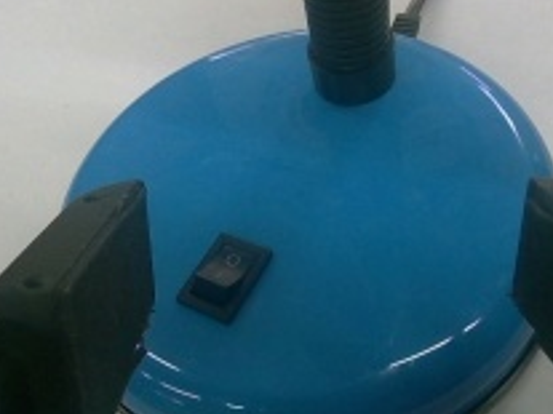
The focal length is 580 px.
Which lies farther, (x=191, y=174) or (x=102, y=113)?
(x=102, y=113)

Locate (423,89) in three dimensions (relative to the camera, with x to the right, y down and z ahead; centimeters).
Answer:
(4.3, -3.4, 16.7)

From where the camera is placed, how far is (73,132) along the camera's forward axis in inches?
8.62

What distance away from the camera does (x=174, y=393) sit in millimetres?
126

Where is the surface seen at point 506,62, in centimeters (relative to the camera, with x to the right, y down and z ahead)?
(8.1, -5.1, 20.4)

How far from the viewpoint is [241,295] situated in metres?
0.13

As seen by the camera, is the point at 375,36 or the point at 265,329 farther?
the point at 375,36

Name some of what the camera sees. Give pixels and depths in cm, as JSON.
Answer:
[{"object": "small black rocker switch", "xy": [228, 273], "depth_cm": 13.7}]

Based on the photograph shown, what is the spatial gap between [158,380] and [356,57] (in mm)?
96

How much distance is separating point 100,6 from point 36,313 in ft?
0.77

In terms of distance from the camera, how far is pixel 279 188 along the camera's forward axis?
153 millimetres

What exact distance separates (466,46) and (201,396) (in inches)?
6.23

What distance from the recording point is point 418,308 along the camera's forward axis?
0.419ft

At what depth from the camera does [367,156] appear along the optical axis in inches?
6.10

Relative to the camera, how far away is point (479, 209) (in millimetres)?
140

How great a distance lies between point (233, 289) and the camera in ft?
0.44

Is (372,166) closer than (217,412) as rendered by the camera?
No

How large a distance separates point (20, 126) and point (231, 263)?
0.430 feet
